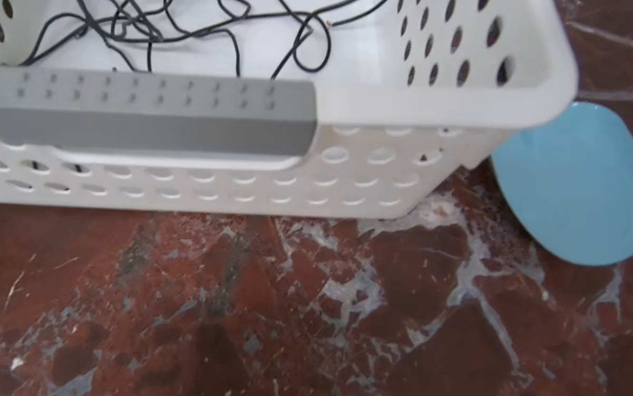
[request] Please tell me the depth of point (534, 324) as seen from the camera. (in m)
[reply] 0.164
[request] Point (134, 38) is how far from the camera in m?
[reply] 0.193
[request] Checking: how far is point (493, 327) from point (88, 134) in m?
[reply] 0.165
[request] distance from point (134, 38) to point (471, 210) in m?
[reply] 0.194
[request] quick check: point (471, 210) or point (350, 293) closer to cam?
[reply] point (350, 293)
